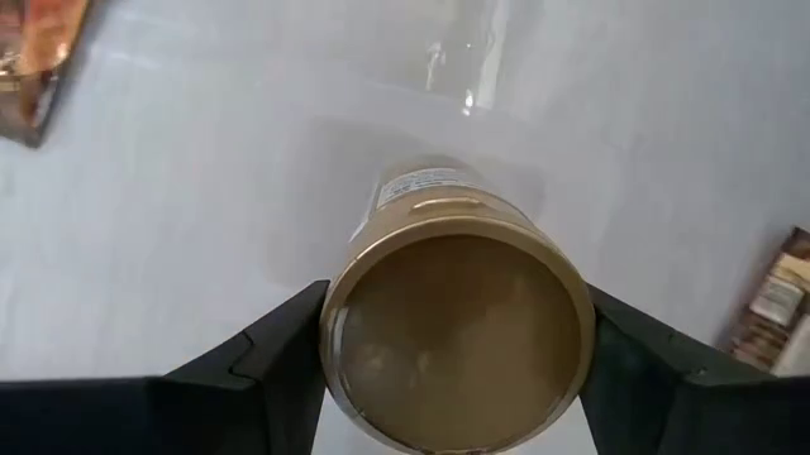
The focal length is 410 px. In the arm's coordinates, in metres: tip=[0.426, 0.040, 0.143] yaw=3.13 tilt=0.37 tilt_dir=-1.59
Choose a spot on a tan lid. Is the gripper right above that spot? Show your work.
Tan lid: at (456, 341)
Where the gripper would land: (445, 302)
Error right in the image ≈ 0.001 m
Error up in the image ≈ -0.006 m
Image right, in the arm's axes = (cos(yaw), sin(yaw)) = (cos(3.13), sin(3.13)) = (-1.000, 0.012)
Image up, in the arm's axes = (-sin(yaw), cos(yaw)) = (-0.012, -1.000)
Move = error right · image right + error up · image up = 0.001 · (-1.000, 0.012) + (-0.006) · (-0.012, -1.000) = (-0.001, 0.006) m
Goal = tip + move = (0.426, 0.040) + (-0.001, 0.006) = (0.425, 0.046) m
Length of the move = √((-0.001)² + 0.006²) = 0.006 m
Lined up (within 0.02 m)? 0.006 < 0.02, so yes
